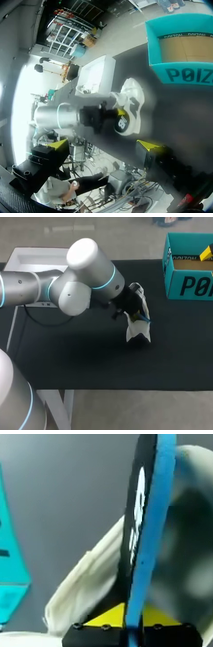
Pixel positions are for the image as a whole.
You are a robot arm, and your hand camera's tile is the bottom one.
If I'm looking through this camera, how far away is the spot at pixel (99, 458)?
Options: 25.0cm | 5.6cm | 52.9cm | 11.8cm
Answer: 25.0cm
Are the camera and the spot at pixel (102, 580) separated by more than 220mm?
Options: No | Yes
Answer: No
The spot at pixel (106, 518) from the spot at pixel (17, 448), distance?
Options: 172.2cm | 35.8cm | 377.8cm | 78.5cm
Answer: 35.8cm
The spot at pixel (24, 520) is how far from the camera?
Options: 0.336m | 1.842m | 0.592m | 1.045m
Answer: 0.336m
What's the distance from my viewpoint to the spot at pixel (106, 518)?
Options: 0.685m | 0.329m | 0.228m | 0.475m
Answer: 0.228m
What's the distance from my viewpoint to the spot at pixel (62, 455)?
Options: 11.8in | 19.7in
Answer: 11.8in
